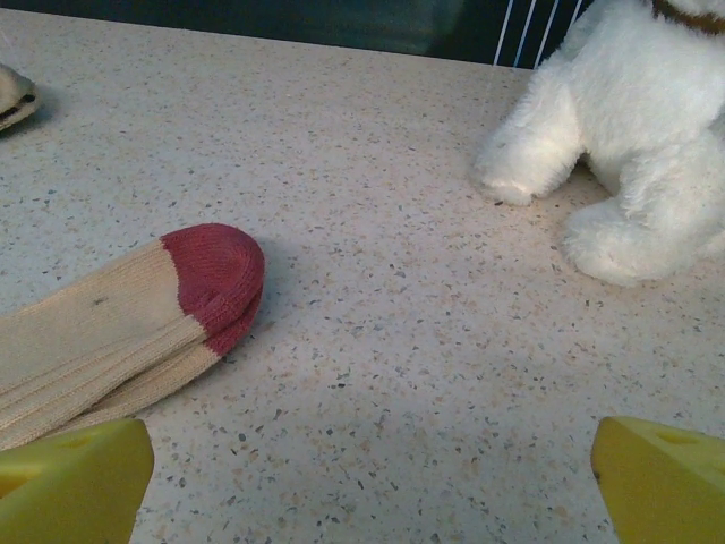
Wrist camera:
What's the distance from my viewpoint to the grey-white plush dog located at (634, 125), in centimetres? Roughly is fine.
20
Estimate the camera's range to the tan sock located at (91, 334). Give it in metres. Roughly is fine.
0.19
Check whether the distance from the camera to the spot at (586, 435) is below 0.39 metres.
Yes.
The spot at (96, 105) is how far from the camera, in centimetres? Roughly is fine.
32
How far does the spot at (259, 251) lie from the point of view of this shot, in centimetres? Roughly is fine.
19
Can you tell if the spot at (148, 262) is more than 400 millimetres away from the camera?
No.
